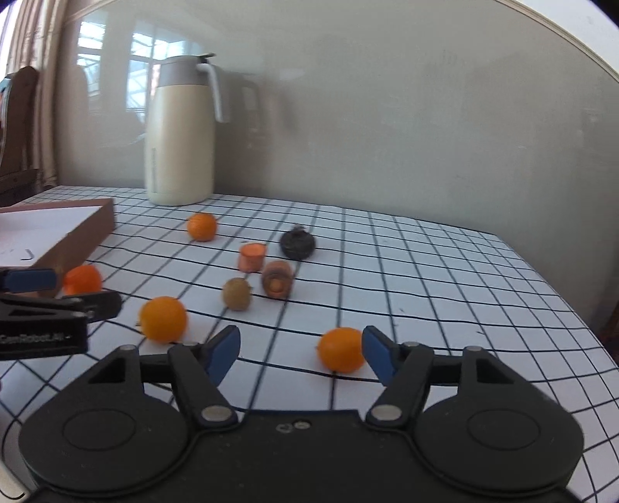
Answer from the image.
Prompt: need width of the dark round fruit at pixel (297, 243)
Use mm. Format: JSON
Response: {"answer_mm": 38}

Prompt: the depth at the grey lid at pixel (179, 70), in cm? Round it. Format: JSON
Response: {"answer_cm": 37}

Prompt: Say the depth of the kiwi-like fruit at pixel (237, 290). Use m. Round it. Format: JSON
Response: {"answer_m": 0.22}

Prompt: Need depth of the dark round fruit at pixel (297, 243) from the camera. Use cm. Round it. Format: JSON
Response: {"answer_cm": 32}

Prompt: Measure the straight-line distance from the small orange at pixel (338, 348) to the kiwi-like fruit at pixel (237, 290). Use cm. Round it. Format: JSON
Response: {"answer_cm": 9}

